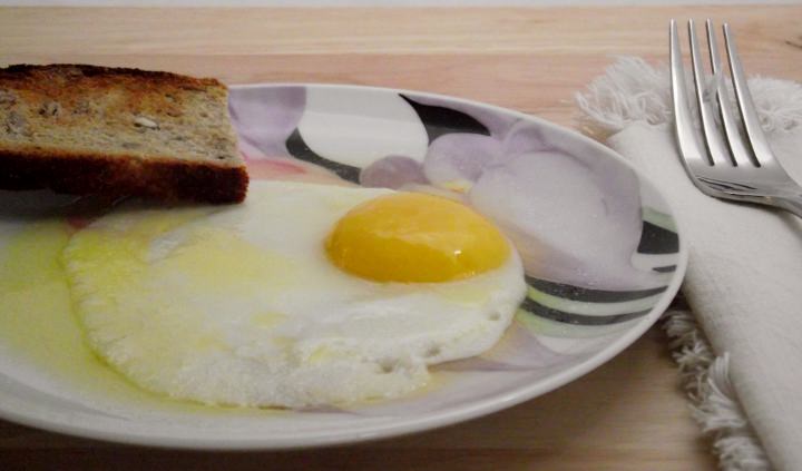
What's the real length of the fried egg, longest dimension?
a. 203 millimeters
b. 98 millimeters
b
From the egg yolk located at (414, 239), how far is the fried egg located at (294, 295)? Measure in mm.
32 millimeters
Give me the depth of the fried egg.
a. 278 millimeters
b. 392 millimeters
a
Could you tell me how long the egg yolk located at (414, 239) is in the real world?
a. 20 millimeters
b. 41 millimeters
b
